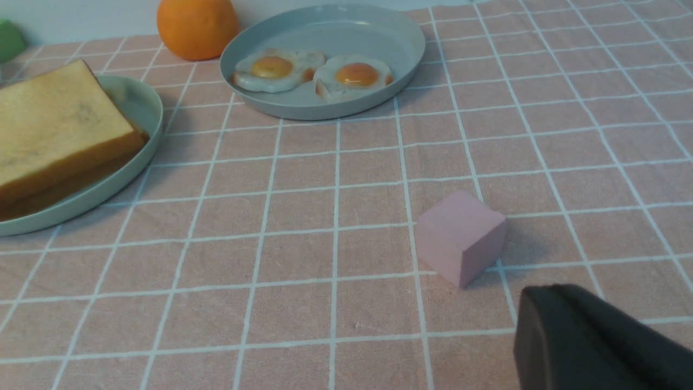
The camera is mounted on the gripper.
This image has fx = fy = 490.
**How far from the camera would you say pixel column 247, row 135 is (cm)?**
45.5

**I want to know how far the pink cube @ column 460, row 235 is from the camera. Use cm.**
28.5

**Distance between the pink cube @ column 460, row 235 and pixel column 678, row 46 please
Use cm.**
39.7

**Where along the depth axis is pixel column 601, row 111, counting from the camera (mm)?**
435

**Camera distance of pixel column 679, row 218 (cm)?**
34.1

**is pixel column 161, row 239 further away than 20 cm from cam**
yes

